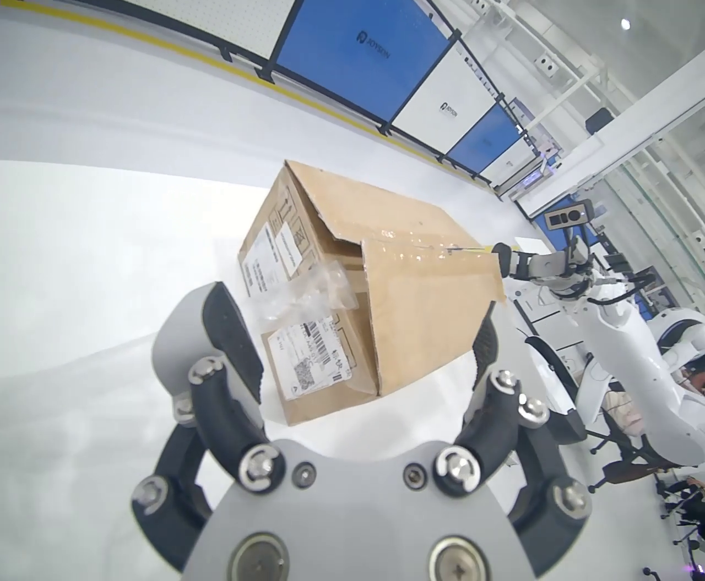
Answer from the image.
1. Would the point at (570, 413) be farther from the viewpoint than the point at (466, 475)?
Yes
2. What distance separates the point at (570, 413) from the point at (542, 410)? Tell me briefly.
Looks like 81.9 inches.
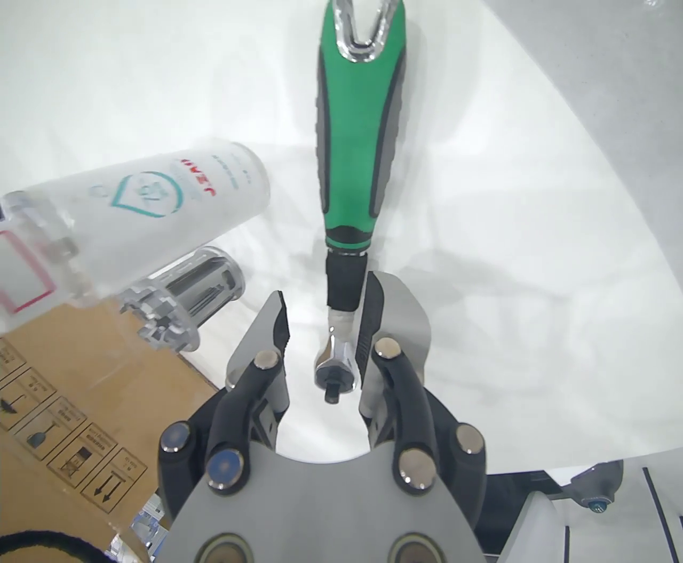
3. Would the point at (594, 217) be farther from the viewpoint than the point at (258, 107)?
No
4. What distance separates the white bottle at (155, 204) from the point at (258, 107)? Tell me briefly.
Looks like 2.6 inches.
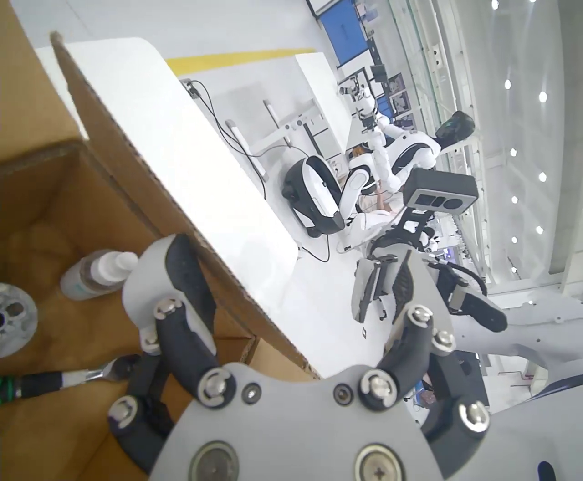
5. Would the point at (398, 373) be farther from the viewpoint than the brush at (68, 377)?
No
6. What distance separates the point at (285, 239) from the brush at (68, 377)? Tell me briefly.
Looks like 19.4 inches.
